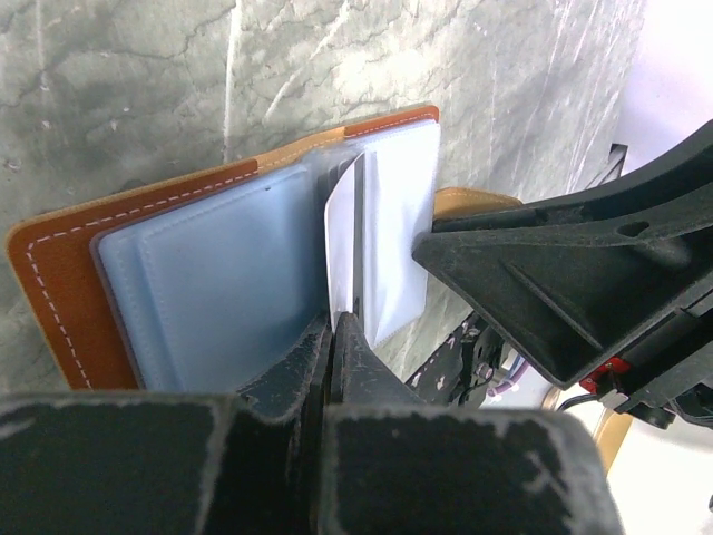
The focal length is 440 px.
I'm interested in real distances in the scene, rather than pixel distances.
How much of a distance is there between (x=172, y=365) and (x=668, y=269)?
155 mm

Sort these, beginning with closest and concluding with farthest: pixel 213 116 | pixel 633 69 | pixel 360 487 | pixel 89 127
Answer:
pixel 360 487 < pixel 89 127 < pixel 213 116 < pixel 633 69

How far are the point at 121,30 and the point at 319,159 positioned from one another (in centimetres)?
6.1

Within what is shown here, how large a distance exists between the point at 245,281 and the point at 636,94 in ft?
1.748

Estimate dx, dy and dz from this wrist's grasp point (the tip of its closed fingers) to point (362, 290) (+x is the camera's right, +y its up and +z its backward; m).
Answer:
(0.001, 0.011, -0.017)

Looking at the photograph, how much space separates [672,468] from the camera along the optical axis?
0.773 meters

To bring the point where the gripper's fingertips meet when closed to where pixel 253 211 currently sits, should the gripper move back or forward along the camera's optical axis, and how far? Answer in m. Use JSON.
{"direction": "back", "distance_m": 0.030}

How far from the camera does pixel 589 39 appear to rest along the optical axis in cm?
31.0

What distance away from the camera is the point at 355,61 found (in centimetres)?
14.2

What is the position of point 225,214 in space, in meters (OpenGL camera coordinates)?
(-0.033, 0.014, -0.112)

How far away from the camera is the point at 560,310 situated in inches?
6.38

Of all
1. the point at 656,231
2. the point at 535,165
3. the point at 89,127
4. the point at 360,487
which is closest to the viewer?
the point at 360,487

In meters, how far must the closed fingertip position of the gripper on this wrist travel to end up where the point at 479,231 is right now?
0.066

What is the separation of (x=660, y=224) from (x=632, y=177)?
45mm

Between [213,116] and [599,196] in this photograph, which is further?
[599,196]

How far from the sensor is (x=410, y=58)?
6.41 inches

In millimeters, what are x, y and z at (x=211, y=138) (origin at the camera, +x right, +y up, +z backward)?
(-37, 34, -112)

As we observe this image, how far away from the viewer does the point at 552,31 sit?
254 mm

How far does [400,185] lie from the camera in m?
0.167

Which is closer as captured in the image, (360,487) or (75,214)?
(360,487)

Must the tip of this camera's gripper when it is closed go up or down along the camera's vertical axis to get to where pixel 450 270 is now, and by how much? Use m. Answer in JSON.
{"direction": "up", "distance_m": 0.019}

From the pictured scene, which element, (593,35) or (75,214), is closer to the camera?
(75,214)

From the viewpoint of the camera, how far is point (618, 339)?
6.05 inches

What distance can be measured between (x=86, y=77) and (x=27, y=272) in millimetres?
41

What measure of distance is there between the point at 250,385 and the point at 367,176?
0.290 ft

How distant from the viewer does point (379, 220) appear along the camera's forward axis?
163 mm

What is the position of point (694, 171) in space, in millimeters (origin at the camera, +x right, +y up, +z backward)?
(124, 36, -158)
